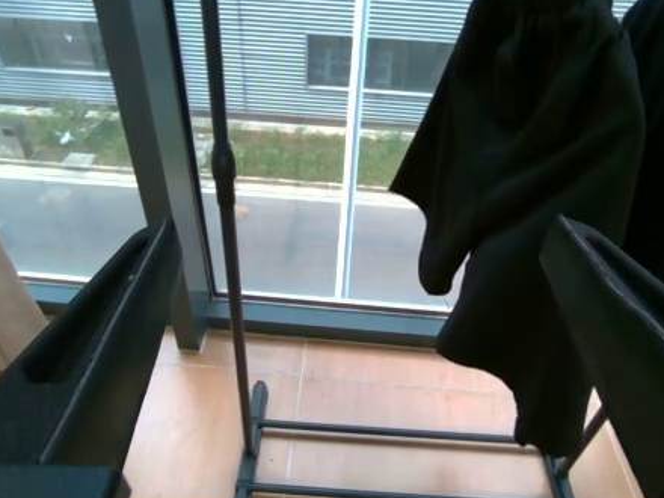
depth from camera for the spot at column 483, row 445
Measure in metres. 1.325 metres from the camera.
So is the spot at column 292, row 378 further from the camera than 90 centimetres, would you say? yes
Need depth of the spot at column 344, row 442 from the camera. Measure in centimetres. Around 131.1 centimetres.
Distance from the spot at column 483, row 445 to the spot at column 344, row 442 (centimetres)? Best guess: 37.8 centimetres.
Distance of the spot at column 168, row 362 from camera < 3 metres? yes
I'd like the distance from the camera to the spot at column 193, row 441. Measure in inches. About 50.9 inches.
